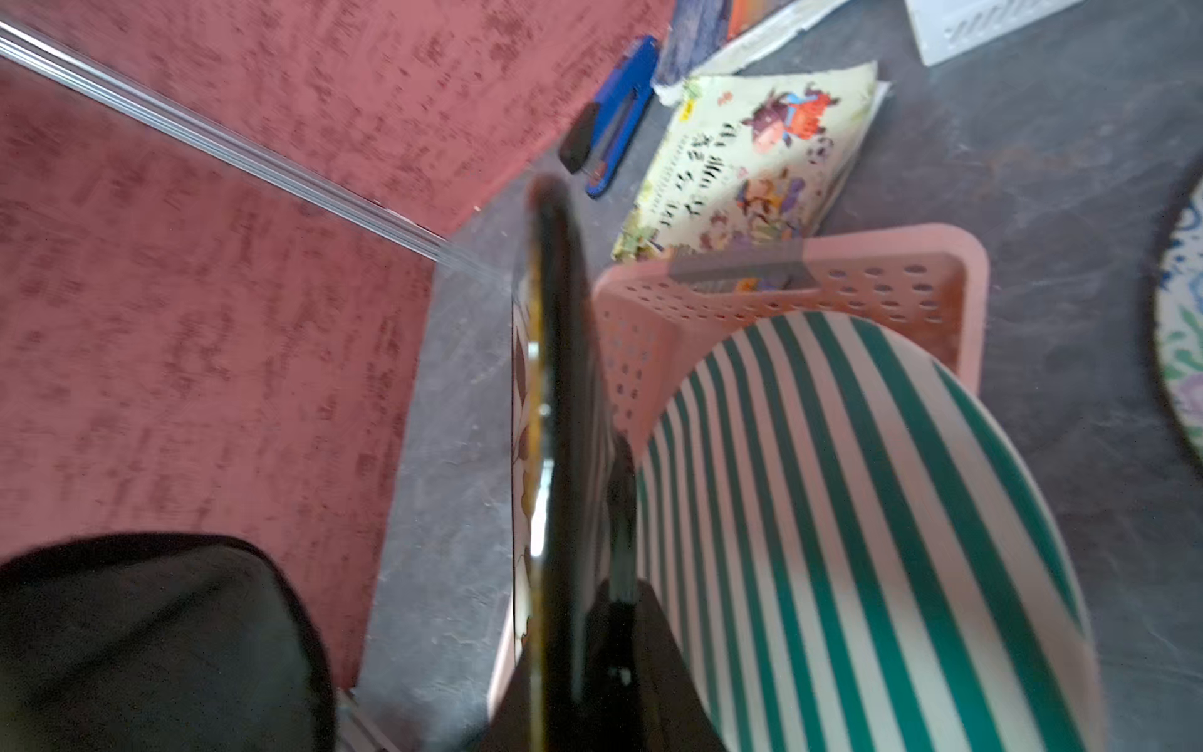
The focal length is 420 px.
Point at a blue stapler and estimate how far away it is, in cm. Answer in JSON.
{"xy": [616, 108], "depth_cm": 43.7}
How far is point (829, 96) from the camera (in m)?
0.29
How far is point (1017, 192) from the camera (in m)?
0.21
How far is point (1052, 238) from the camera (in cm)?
19.6
